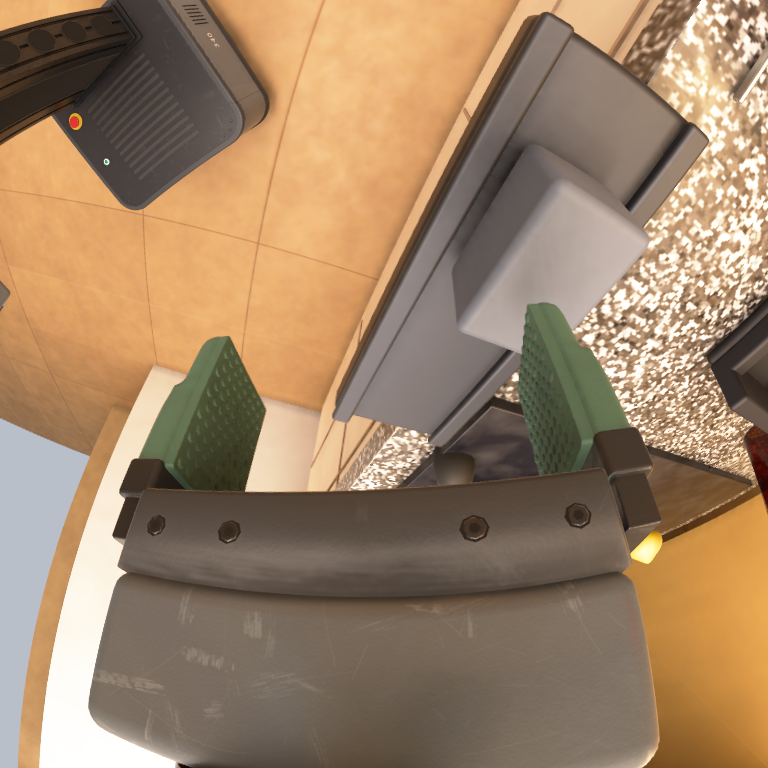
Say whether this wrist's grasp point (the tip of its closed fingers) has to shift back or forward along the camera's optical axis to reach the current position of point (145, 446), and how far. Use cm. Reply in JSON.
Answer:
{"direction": "back", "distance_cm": 3.9}

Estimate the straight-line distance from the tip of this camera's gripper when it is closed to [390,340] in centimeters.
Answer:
11.1

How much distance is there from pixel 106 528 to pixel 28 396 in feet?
6.376

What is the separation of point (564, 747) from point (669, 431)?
435 millimetres

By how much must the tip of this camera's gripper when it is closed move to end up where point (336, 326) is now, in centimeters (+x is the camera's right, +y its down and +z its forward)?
(-18.2, -21.5, 138.3)

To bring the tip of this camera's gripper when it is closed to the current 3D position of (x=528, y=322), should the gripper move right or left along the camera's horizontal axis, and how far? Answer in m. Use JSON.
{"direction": "right", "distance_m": 0.045}

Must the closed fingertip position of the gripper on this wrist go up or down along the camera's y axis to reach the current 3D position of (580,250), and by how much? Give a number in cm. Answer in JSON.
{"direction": "up", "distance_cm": 4.2}

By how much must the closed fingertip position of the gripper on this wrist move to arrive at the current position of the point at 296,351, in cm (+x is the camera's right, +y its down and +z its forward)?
(-36.8, -13.0, 151.0)

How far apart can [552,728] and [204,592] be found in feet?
0.190

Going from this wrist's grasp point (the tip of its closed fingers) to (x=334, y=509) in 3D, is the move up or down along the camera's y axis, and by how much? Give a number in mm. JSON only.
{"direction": "down", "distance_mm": 29}

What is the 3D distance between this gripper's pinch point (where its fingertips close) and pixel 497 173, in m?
0.108

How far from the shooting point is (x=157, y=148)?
2.370 ft

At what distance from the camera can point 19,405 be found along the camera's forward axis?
92.44 inches

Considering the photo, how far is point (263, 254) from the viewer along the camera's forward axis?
4.145 ft

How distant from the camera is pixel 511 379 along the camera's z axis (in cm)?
30.9

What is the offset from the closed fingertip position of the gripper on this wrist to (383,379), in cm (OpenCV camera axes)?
(0.1, 0.4, 15.2)

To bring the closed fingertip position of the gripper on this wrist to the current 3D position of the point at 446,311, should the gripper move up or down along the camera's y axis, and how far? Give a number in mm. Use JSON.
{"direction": "up", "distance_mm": 36}

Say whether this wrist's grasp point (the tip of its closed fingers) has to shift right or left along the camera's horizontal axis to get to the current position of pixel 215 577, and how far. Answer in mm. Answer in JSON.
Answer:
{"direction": "left", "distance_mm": 28}

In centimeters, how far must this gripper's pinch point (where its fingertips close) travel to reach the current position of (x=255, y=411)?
4.9

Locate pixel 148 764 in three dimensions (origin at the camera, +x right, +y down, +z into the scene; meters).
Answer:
(-0.869, 1.403, 0.779)
